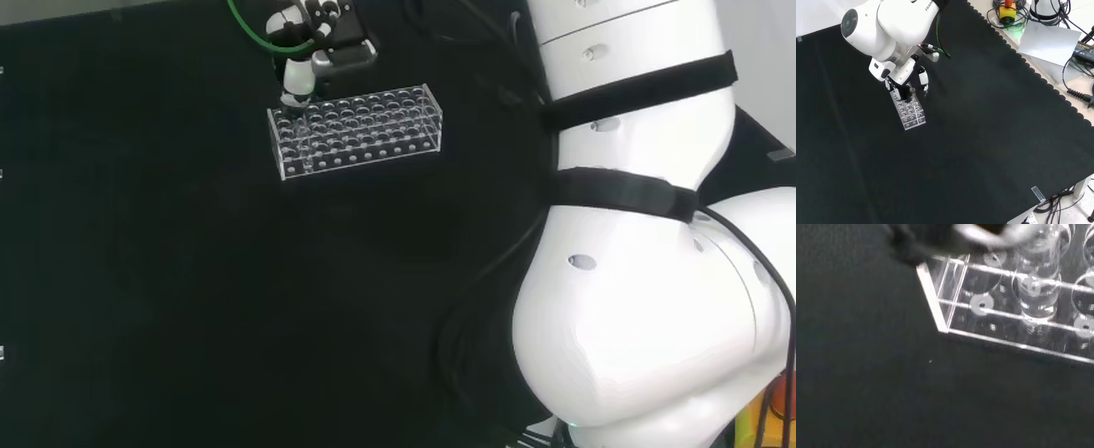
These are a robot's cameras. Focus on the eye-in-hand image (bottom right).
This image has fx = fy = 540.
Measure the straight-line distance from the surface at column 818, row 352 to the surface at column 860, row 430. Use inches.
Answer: 1.7 in
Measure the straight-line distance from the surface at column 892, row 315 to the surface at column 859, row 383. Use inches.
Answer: 1.4 in
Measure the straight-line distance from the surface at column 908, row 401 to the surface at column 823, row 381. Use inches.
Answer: 1.6 in
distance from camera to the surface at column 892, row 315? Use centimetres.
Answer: 25.5 cm
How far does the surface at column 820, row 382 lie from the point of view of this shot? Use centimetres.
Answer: 24.8 cm
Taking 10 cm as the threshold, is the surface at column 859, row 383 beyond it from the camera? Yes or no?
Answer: yes
